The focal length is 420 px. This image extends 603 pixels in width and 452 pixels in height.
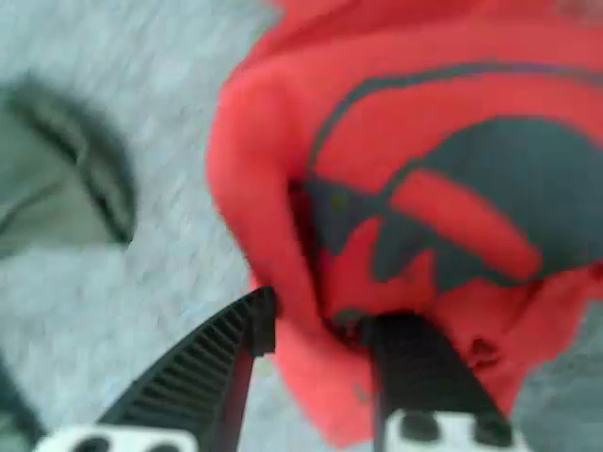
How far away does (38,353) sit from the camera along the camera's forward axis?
0.681 feet

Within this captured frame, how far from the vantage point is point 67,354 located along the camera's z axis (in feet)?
0.68

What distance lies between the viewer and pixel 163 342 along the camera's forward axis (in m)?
0.20

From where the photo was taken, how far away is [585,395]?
0.18m

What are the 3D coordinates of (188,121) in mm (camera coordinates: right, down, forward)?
(-47, -44, 180)

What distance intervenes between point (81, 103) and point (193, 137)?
0.05 metres

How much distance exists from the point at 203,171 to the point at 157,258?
4.5 cm

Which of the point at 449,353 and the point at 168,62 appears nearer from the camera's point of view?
the point at 449,353

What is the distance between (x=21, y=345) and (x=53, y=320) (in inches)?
0.91

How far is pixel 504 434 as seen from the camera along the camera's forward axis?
7.4cm

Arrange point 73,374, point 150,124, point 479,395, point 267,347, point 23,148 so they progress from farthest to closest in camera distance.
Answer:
point 73,374
point 150,124
point 23,148
point 267,347
point 479,395

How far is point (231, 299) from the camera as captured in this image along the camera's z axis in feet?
0.63

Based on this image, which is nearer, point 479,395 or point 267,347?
point 479,395

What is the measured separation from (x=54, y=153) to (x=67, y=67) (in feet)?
0.15

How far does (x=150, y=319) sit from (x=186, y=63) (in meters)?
0.12

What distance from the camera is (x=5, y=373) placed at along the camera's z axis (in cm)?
21.2

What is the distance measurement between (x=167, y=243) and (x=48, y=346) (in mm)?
81

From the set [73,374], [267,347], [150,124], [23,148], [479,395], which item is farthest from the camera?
[73,374]

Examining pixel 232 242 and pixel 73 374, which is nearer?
pixel 232 242

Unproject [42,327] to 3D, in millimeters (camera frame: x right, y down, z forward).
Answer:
(-123, 48, 204)

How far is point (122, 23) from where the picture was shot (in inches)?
6.93

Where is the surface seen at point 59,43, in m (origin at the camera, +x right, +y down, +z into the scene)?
(-0.102, -0.077, 0.180)

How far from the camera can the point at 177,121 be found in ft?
0.59
